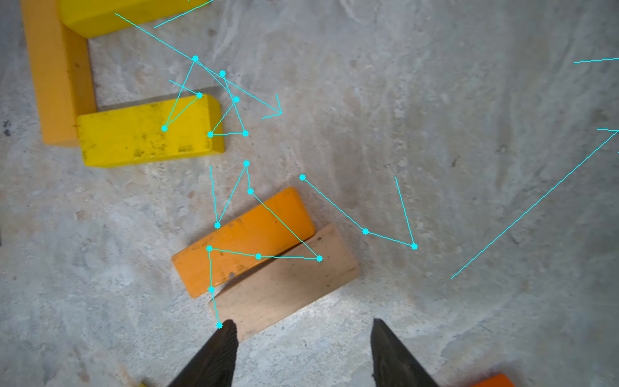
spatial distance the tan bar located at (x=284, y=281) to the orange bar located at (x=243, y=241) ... 33 millimeters
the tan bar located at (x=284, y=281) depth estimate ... 125 millimeters
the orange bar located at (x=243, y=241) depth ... 127 millimeters
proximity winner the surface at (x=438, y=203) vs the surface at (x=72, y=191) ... the surface at (x=438, y=203)
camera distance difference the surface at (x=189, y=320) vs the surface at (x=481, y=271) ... 35 millimeters
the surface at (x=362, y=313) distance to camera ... 135 millimeters
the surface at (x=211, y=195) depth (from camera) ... 144 millimeters
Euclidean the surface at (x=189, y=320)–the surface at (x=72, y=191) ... 126 millimeters
